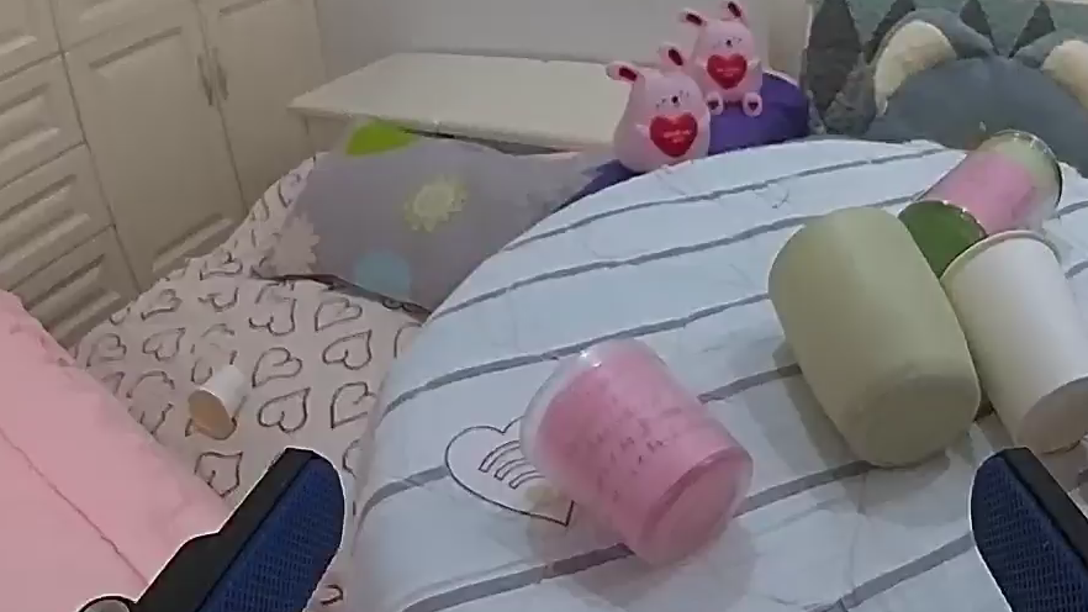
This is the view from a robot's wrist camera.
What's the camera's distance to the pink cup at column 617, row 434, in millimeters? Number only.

265

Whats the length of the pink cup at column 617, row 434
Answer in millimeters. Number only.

87

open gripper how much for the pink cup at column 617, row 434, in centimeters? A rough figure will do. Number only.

6

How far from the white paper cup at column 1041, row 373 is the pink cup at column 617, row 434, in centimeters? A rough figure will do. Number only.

18

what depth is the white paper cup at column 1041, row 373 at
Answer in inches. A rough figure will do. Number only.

11

